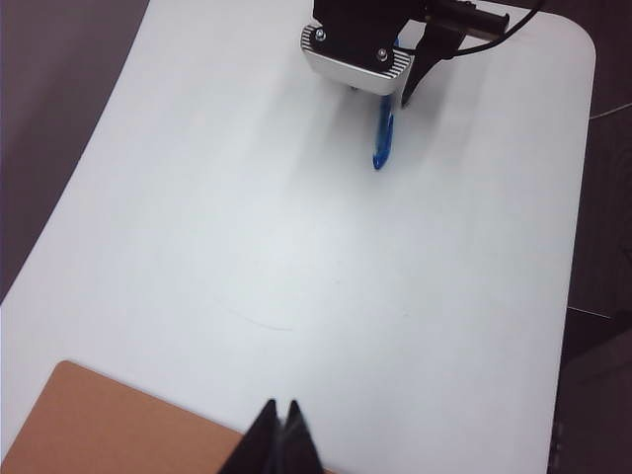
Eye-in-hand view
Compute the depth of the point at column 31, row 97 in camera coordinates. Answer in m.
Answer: 0.740 m
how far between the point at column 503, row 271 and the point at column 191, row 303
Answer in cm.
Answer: 25.2 cm
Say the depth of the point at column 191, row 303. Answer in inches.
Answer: 14.3 in
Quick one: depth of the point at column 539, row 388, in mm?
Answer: 326 mm
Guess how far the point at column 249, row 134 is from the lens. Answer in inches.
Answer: 16.5 in
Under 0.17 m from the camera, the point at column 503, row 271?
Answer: no
